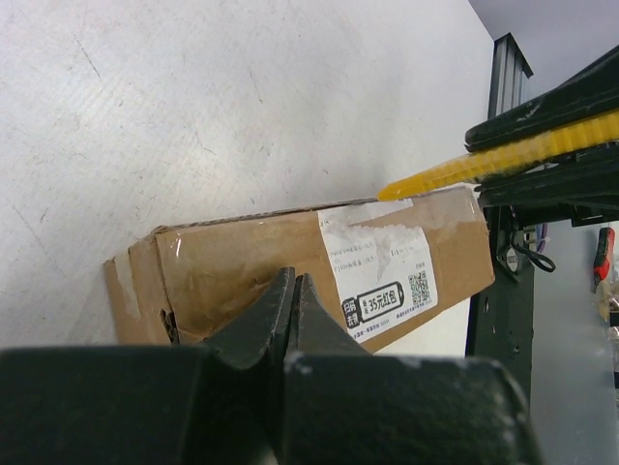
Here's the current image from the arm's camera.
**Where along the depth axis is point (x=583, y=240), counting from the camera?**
70.7 cm

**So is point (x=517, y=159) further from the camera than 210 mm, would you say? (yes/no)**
no

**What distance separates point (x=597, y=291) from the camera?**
70.6 cm

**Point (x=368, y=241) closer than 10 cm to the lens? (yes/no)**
no

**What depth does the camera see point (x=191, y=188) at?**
21.1 cm

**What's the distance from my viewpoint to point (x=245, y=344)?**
7.8 cm

